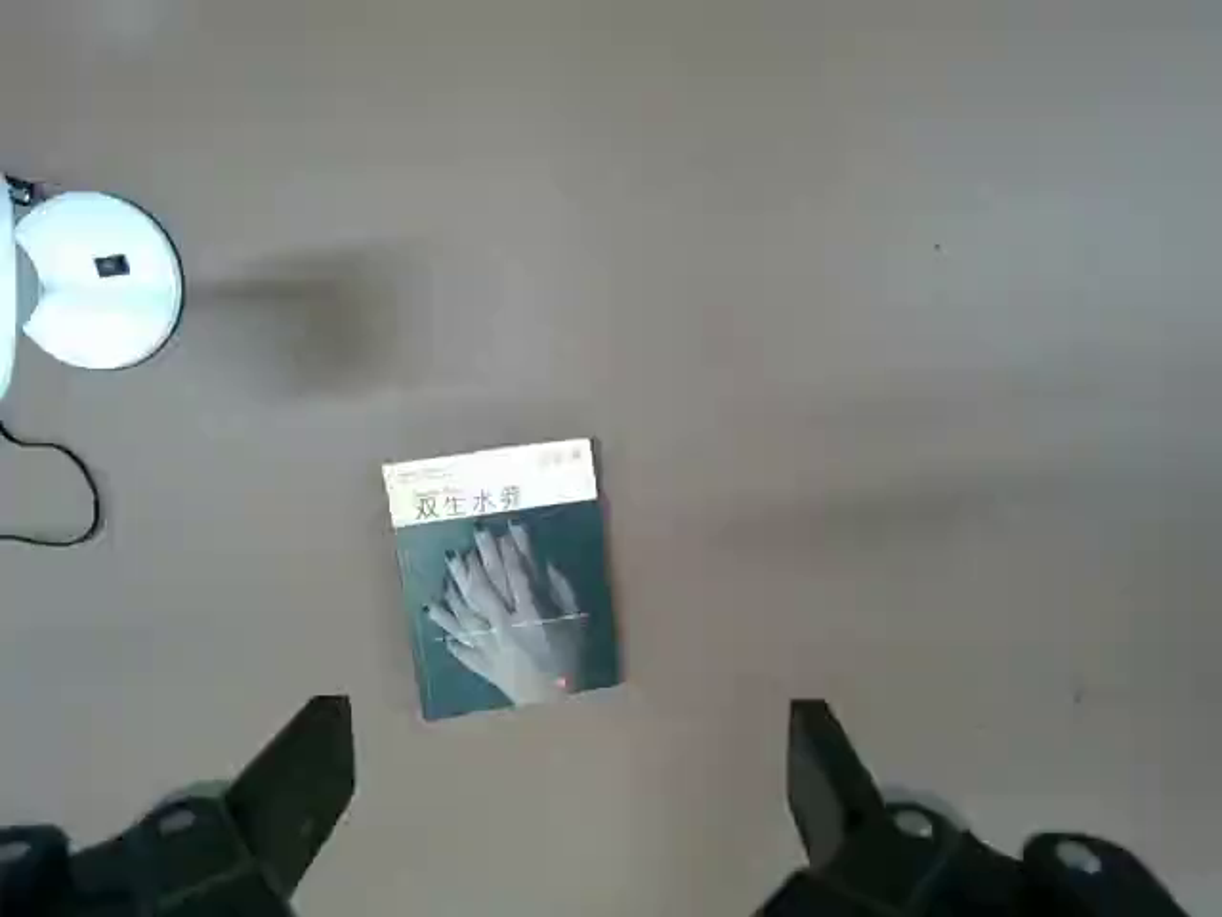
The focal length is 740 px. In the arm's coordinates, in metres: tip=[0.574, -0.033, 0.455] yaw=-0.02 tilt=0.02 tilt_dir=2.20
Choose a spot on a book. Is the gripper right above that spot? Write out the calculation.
Book: at (499, 526)
Going straight down, the gripper lands at: (621, 469)
Gap right in the image ≈ -0.097 m
Gap up in the image ≈ -0.042 m
Image right, in the arm's axes = (cos(yaw), sin(yaw)) = (cos(-0.02), sin(-0.02)) = (1.000, -0.020)
Image up, in the arm's axes = (-sin(yaw), cos(yaw)) = (0.020, 1.000)
Move = gap right × image right + gap up × image up = -0.097 × (1.000, -0.020) + (-0.042) × (0.020, 1.000) = (-0.098, -0.040) m
Goal = tip + move = (0.574, -0.033) + (-0.098, -0.040) = (0.476, -0.073) m
Distance to move = √((-0.098)² + (-0.040)²) = 0.106 m
Lined up (within 0.02 m)? 0.106 ≥ 0.02, so no
